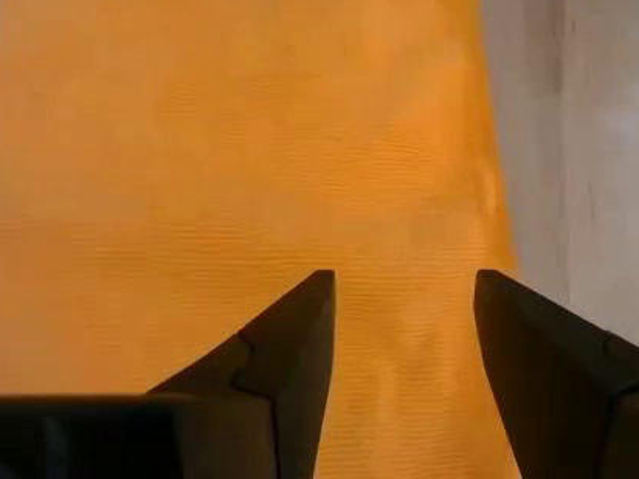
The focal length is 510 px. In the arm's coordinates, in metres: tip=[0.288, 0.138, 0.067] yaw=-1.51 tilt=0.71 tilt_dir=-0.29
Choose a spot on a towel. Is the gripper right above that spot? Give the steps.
Towel: at (216, 154)
Spot straight below the gripper: (329, 318)
Gap right in the image ≈ -0.045 m
Gap up in the image ≈ 0.058 m
Image right, in the arm's axes = (cos(yaw), sin(yaw)) = (cos(-1.51), sin(-1.51)) = (0.061, -0.998)
Image up, in the arm's axes = (-sin(yaw), cos(yaw)) = (0.998, 0.061)
Move = gap right × image right + gap up × image up = -0.045 × (0.061, -0.998) + 0.058 × (0.998, 0.061) = (0.055, 0.048) m
New position = tip + move = (0.288, 0.138) + (0.055, 0.048) = (0.343, 0.186) m
Distance to move = √(0.055² + 0.048²) = 0.073 m
Lined up (within 0.02 m)? 0.073 ≥ 0.02, so no
